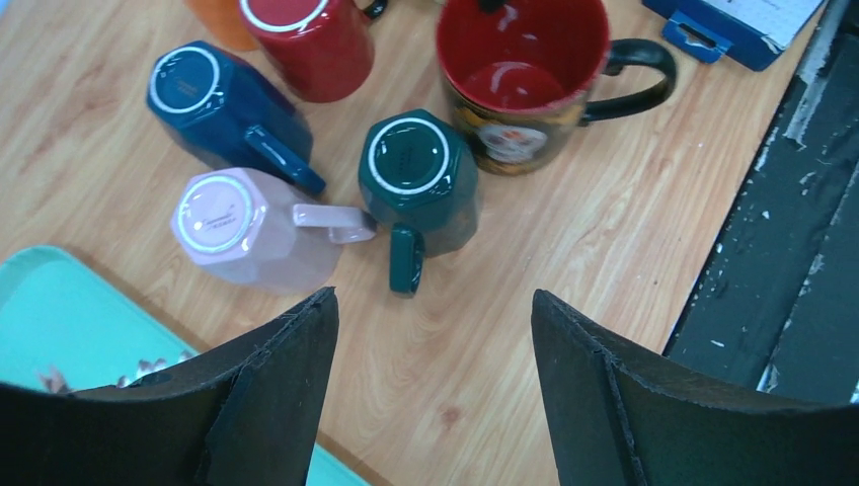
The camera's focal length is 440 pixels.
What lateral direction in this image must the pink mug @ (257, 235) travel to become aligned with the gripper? right
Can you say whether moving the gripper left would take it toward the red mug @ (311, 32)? yes
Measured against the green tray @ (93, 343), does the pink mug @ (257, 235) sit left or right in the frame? right
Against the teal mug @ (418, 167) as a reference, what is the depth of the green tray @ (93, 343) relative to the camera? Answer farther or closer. farther
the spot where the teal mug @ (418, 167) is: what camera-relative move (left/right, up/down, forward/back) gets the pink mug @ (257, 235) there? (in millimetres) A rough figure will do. right 95; up 39; back 7
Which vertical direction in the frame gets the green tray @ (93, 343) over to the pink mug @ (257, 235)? up
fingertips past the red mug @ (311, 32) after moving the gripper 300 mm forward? yes
